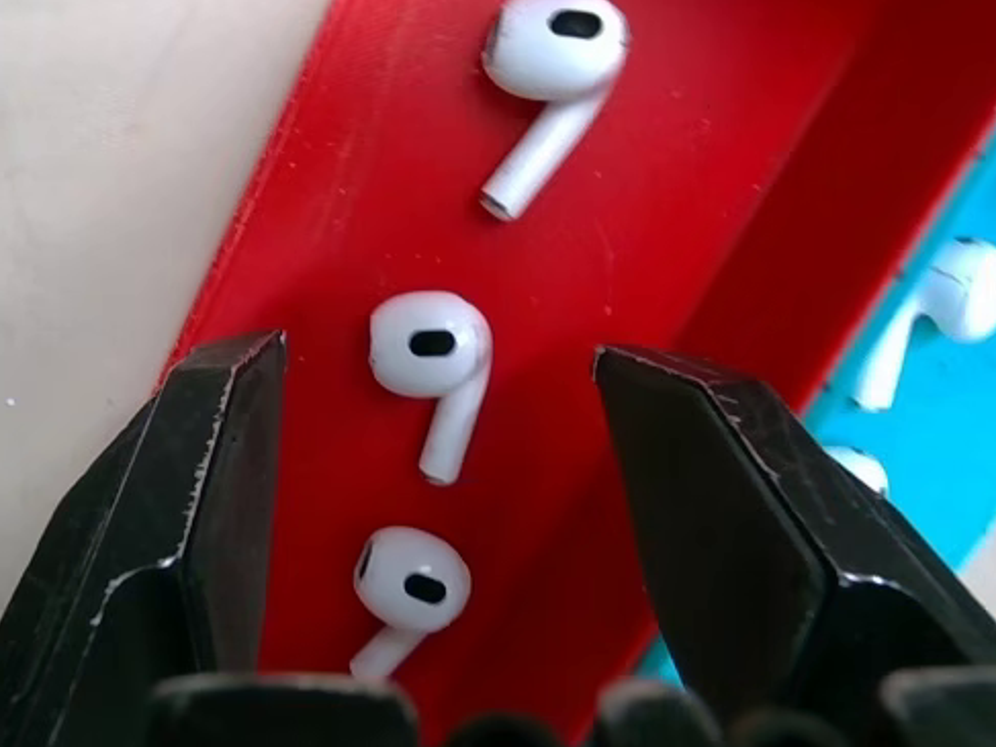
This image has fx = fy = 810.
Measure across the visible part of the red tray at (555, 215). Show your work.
Actual size ≈ 7.7 cm
Endpoints: (310, 53), (817, 388)
Apparent size = sqrt((817 - 310)^2 + (388 - 53)^2) = 608 px
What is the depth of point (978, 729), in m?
0.051
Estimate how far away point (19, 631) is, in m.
0.059
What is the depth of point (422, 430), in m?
0.123
